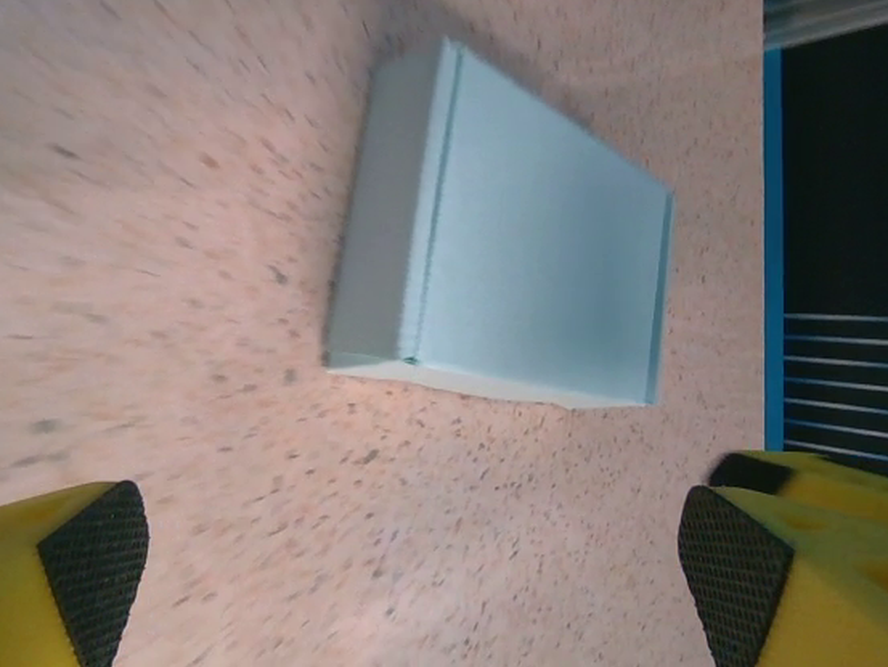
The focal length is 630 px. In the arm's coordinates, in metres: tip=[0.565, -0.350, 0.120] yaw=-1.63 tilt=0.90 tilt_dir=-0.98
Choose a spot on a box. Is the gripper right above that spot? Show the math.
Box: pixel (506, 254)
Going straight down, the gripper lands at: (136, 416)
Offset right in the image ≈ 0.104 m
Offset up in the image ≈ 0.047 m
Image right, in the arm's axes = (cos(yaw), sin(yaw)) = (cos(-1.63), sin(-1.63)) = (-0.059, -0.998)
Image up, in the arm's axes = (-sin(yaw), cos(yaw)) = (0.998, -0.059)
Move = offset right * image right + offset up * image up = 0.104 * (-0.059, -0.998) + 0.047 * (0.998, -0.059) = (0.041, -0.107) m
New position = tip + move = (0.565, -0.350) + (0.041, -0.107) = (0.606, -0.457) m
Length of the move = sqrt(0.041^2 + (-0.107)^2) = 0.115 m
Lined up (within 0.02 m)? 0.115 >= 0.02, so no
